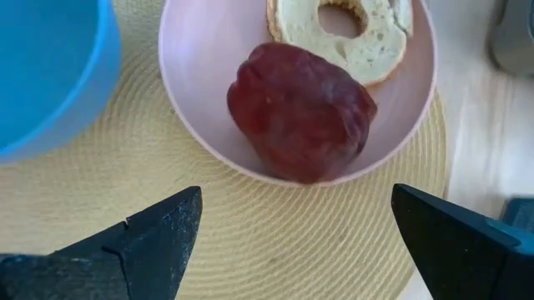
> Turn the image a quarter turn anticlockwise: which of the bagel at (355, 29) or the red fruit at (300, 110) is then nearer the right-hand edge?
the red fruit
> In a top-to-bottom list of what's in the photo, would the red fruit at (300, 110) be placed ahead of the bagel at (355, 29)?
no
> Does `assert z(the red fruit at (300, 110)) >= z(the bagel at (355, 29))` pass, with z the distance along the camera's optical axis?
no
